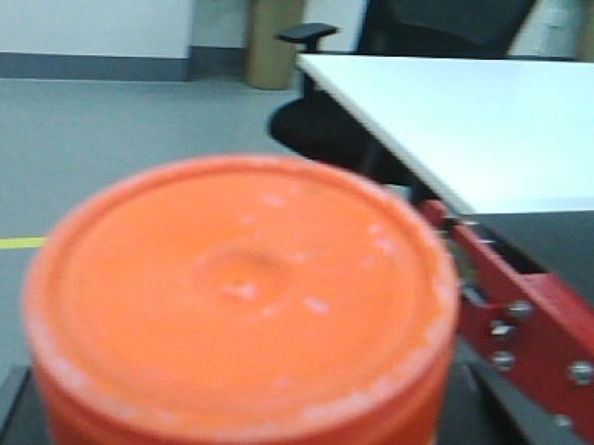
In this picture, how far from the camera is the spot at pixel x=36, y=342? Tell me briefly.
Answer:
About 0.075 meters from the camera.
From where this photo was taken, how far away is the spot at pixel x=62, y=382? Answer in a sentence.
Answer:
It's about 0.071 meters away.
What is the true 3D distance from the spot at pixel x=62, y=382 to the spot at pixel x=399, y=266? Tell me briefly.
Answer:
Straight line: 0.037 meters.
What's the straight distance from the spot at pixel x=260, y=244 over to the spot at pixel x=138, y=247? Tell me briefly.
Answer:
Estimated: 0.014 meters.
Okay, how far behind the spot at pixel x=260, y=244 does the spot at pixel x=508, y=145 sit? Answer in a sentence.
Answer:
The spot at pixel x=508, y=145 is farther by 1.104 meters.
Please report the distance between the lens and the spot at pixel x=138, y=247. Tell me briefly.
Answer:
Roughly 0.084 meters.
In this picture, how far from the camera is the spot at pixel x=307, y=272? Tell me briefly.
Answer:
Roughly 0.083 meters.
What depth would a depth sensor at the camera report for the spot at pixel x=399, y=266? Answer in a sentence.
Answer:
It's roughly 0.084 meters from the lens.
